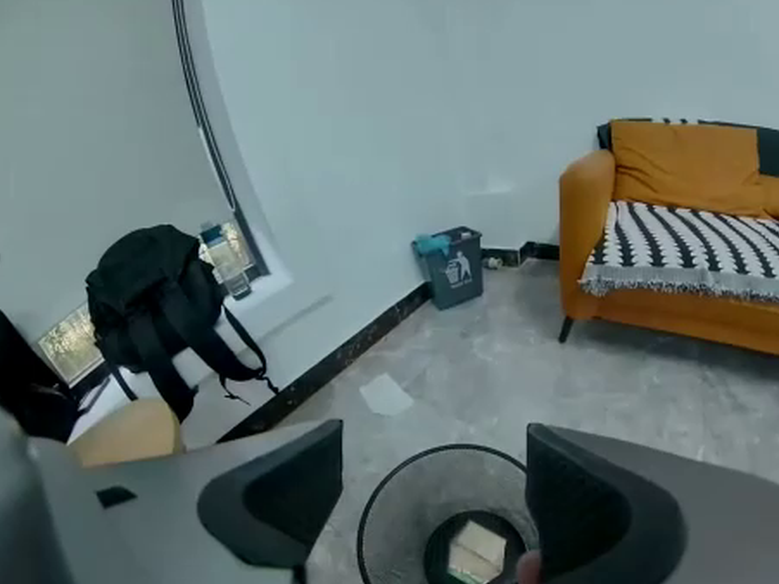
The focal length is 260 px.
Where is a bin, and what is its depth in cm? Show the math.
Location: (453, 277)
Edges: (426, 277), (480, 256)
Size in pixels = √((480 - 426)² + (277 - 256)²) = 58 px
True size ≈ 24.0 cm
Depth = focal length · true size / size in pixels = 260 · 24.0 / 58 = 107.6 cm
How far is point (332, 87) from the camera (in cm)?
66.5
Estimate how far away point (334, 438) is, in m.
0.07
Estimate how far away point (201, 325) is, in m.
0.53
